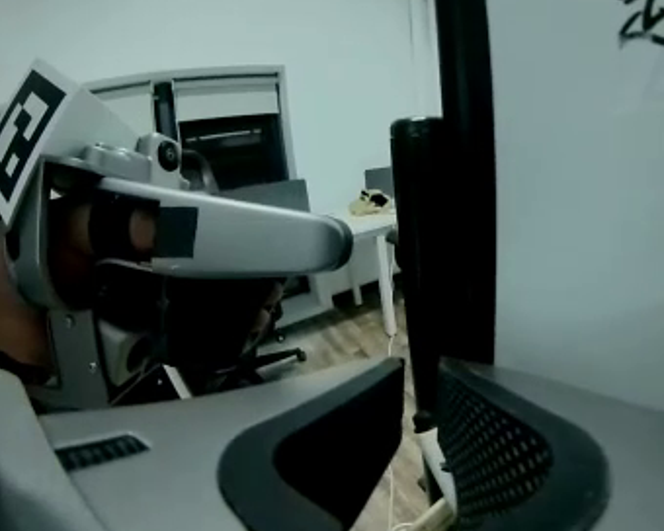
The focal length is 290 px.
The difference in camera distance, the spot at [342, 32] minus the spot at [588, 250], is 1.765 meters.
In camera coordinates, the spot at [575, 367] has a depth of 0.070 meters.
The real-world distance between the spot at [528, 297] and the spot at [569, 135] is approximately 0.052 meters.
